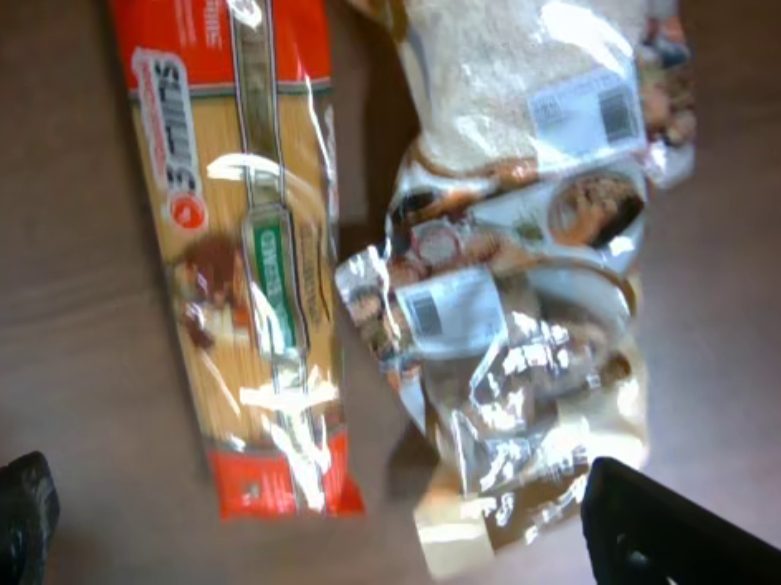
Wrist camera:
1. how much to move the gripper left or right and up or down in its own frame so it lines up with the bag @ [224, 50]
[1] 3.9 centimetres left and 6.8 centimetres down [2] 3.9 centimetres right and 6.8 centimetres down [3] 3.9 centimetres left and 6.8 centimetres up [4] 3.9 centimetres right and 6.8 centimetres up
[3] 3.9 centimetres left and 6.8 centimetres up
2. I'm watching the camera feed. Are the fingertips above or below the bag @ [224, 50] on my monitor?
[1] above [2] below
[2] below
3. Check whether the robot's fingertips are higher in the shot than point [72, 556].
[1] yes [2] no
[1] yes
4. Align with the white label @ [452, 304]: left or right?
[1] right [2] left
[1] right
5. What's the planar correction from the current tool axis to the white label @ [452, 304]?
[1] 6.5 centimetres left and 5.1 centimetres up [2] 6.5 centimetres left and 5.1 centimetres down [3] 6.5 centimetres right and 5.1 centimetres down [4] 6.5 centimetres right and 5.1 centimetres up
[3] 6.5 centimetres right and 5.1 centimetres down
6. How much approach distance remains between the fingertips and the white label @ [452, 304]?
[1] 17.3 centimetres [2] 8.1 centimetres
[1] 17.3 centimetres
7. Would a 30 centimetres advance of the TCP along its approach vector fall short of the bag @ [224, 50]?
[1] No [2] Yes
[1] No
